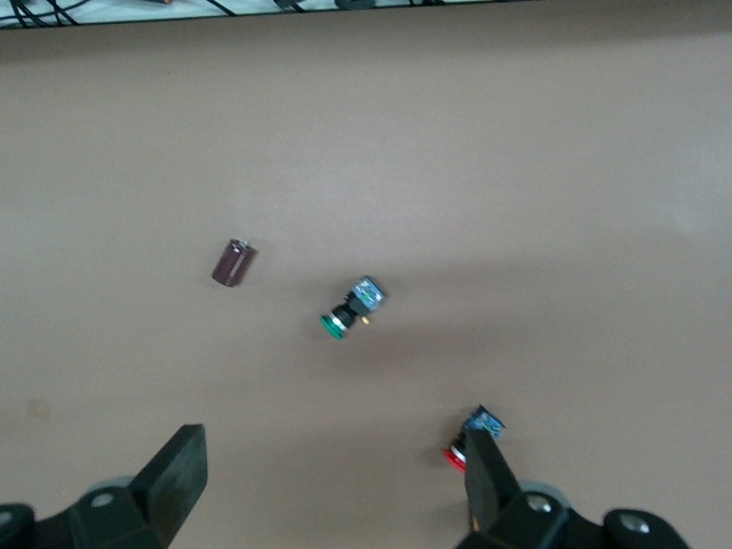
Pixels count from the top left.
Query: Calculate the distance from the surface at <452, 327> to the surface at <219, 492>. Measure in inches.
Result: 14.5 inches
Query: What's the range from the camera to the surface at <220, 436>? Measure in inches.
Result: 22.1 inches
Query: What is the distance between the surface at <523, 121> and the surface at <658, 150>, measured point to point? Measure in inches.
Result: 6.6 inches
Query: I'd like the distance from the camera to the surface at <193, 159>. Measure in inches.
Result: 20.7 inches
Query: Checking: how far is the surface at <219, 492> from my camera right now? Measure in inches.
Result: 22.5 inches
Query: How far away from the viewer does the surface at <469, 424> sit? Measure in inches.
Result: 21.5 inches
